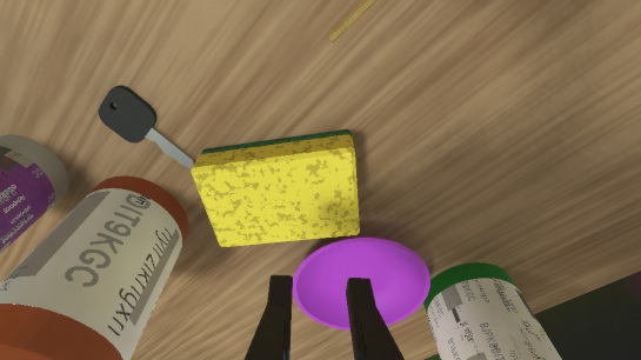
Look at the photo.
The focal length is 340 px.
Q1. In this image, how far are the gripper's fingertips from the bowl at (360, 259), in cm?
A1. 10.9 cm

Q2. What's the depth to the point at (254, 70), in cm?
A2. 16.8 cm

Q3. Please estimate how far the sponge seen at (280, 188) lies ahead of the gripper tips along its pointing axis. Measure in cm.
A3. 6.2 cm

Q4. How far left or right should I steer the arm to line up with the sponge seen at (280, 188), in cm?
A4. 1.9 cm left

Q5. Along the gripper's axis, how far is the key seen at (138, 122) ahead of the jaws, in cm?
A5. 8.5 cm

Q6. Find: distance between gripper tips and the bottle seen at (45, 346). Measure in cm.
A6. 10.4 cm

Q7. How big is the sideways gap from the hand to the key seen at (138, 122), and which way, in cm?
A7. 9.7 cm left

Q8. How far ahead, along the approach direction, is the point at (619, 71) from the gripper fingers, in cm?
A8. 8.1 cm

